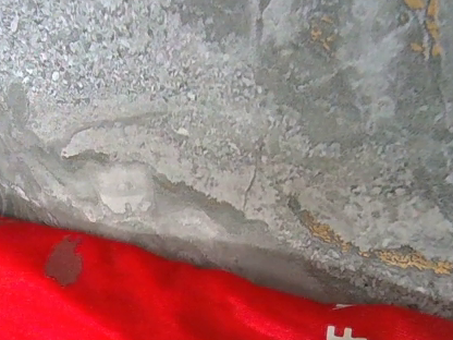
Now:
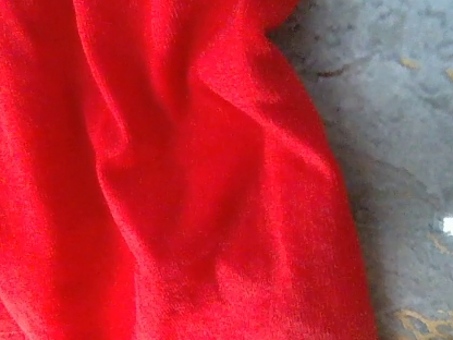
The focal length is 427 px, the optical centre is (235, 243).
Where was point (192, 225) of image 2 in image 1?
out of view
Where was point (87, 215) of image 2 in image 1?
out of view
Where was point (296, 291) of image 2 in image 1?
out of view
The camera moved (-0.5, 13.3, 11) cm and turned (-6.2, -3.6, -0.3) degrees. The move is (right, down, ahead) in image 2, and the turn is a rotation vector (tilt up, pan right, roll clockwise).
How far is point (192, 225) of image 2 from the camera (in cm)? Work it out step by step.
Match in image 1: out of view, so can't triangulate
Depth by eye ≈ 9.3 cm
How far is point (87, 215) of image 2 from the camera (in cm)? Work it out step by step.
Match in image 1: out of view, so can't triangulate
Depth by eye ≈ 12.2 cm
